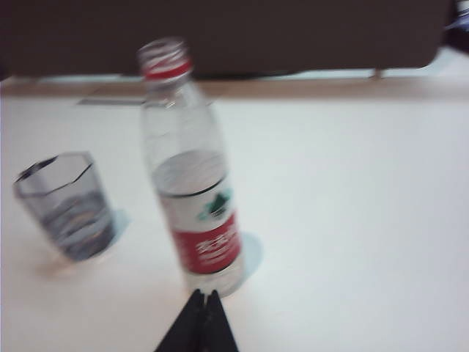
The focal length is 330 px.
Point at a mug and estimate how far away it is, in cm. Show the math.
Location: (68, 205)
Endpoints: (46, 159), (87, 259)
Size in pixels = √((87 - 46)² + (259 - 159)²) = 108 px
Physical size ≈ 12.5 cm
Depth = focal length · physical size / size in pixels = 330 · 12.5 / 108 = 38.2 cm
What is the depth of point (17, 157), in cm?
64.7
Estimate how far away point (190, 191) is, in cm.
24.9
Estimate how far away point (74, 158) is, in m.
0.381
